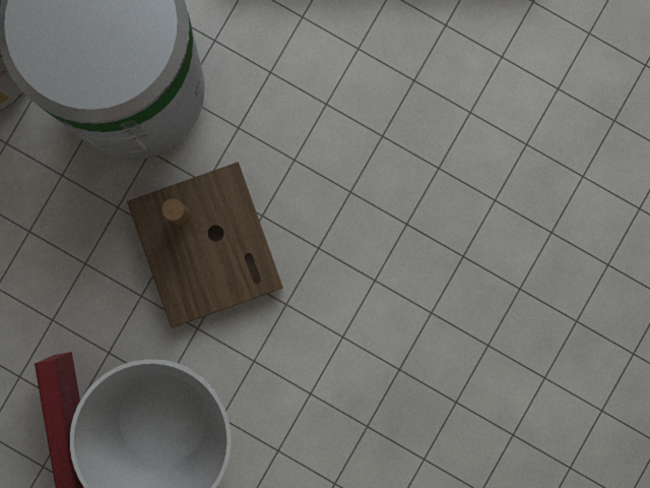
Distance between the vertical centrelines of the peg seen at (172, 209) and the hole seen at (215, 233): 1.9 cm
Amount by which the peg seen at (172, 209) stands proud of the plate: 4.4 cm
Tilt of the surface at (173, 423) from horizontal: 0°
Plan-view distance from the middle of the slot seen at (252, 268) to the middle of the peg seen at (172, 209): 4.5 cm
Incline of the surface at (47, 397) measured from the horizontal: 1°
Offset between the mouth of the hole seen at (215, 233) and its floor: 0.8 cm
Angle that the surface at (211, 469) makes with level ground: 78°
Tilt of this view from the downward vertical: 6°
